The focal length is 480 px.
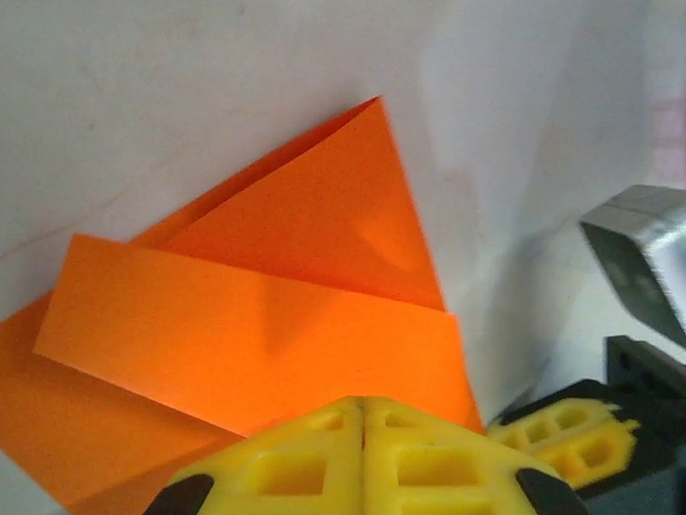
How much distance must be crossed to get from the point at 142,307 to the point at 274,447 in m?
0.032

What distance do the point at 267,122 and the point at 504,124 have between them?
94 millimetres

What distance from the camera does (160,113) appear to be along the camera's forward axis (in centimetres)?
8.4

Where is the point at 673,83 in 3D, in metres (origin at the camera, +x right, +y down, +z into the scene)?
(0.203, -0.107, 0.284)

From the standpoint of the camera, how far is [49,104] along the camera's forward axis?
2.87 inches

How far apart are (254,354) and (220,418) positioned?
0.044 ft

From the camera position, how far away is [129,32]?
0.079 metres

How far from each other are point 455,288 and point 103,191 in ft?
0.346

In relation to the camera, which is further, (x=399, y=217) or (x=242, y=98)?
(x=399, y=217)

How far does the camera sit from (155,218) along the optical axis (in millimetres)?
86

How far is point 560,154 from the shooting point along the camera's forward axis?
0.625 feet

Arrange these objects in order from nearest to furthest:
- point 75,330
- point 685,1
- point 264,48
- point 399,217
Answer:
point 75,330, point 264,48, point 399,217, point 685,1

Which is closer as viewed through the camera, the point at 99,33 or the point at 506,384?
the point at 99,33

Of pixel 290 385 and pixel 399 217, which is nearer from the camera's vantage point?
pixel 290 385

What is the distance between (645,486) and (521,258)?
0.266 ft

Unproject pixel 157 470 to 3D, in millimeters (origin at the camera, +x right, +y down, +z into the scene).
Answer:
(-35, 40, 91)

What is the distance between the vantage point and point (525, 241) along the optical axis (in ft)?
0.586

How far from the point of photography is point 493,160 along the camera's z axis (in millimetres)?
157

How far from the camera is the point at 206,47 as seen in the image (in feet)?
0.287

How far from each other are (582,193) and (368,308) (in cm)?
14.2

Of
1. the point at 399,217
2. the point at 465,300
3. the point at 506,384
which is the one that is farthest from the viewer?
the point at 506,384

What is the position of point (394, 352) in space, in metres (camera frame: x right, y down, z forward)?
(0.013, 0.025, 0.125)

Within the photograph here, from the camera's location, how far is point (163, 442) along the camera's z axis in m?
0.091
